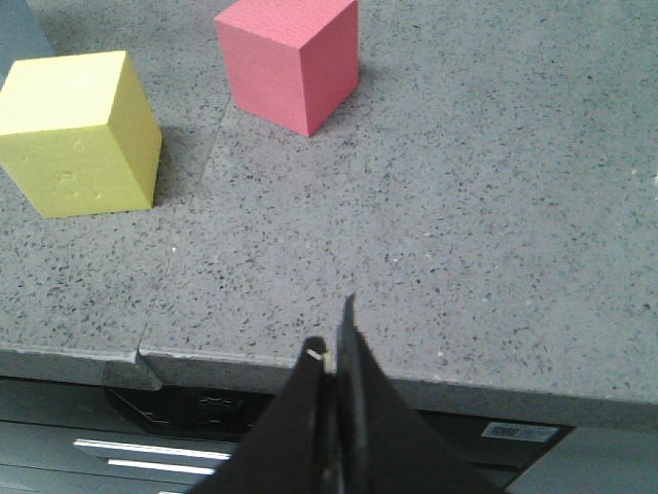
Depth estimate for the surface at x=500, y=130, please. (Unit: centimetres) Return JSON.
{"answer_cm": 31.1}
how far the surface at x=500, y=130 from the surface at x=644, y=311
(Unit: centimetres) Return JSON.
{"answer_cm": 13.1}
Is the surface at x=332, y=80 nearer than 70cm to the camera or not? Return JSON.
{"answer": true}
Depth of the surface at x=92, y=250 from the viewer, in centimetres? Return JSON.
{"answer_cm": 27.0}
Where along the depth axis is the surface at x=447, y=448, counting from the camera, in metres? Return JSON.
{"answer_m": 0.071}
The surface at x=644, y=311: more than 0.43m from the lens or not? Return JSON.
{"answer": false}
